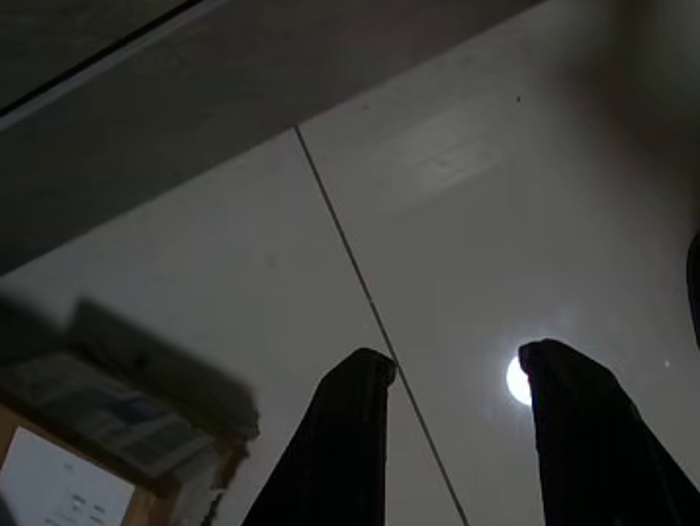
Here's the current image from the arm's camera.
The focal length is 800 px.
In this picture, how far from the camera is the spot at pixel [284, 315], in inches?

28.4 inches

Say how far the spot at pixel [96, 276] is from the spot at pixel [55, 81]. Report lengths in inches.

17.5 inches

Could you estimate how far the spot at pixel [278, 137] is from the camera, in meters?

0.704 meters

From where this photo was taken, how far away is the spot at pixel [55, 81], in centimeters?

35.5 centimeters

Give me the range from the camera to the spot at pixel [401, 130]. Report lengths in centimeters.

67.8 centimeters

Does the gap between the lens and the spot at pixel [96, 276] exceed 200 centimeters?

nope

